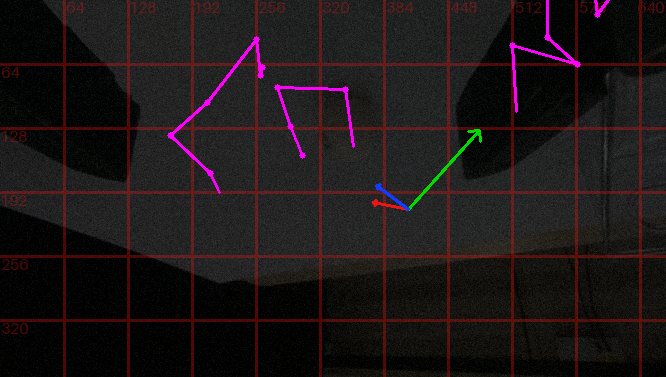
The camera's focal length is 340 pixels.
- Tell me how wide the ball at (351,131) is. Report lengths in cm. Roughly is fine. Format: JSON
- {"result_cm": 4}
